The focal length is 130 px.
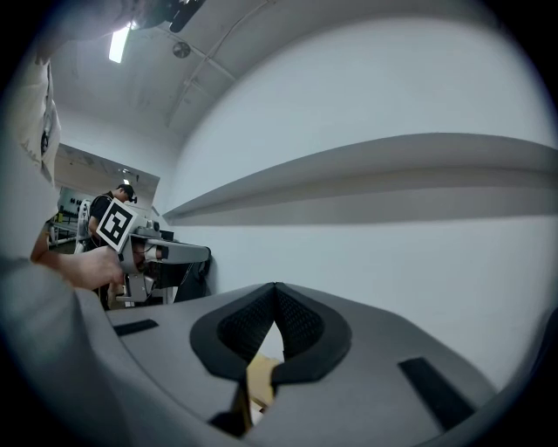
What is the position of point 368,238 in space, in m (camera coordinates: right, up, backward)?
(0.270, -0.058, -0.344)

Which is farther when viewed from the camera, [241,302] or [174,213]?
[174,213]

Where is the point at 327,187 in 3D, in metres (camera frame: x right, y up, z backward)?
(0.183, 0.118, -0.457)

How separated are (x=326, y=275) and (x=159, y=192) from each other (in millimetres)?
3064

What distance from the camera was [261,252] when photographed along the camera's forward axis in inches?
22.86

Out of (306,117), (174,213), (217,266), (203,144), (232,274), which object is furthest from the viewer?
(174,213)

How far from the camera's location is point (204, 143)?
104.7 centimetres

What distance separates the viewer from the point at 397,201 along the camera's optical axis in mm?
310

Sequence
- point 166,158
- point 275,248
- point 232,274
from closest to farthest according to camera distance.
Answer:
point 275,248 < point 232,274 < point 166,158

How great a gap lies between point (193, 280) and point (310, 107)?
106.9 cm

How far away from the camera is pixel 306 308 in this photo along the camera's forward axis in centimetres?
7.0

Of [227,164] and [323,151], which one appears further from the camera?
[227,164]

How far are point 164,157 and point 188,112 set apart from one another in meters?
1.05

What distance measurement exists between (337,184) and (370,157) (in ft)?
0.51

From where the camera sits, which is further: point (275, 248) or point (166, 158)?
point (166, 158)

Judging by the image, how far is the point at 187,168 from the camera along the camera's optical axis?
49.74 inches

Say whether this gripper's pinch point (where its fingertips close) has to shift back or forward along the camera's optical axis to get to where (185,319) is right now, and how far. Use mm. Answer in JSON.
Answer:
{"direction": "back", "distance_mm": 61}

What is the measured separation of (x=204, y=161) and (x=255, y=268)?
0.86 metres

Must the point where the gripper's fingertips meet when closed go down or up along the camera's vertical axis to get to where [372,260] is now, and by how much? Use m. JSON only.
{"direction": "down", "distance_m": 0.066}

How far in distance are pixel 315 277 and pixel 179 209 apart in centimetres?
154.6

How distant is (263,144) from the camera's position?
45.8cm

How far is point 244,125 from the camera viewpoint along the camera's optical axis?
61.5 cm

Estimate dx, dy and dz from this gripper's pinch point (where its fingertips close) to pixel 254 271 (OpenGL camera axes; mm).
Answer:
(-101, -187, -477)

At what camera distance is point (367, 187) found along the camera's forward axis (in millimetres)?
372

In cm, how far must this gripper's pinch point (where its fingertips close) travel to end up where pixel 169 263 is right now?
18.4

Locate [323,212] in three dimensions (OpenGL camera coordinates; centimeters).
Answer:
(16.3, 2.4, -44.7)

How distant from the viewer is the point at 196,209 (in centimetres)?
116.1
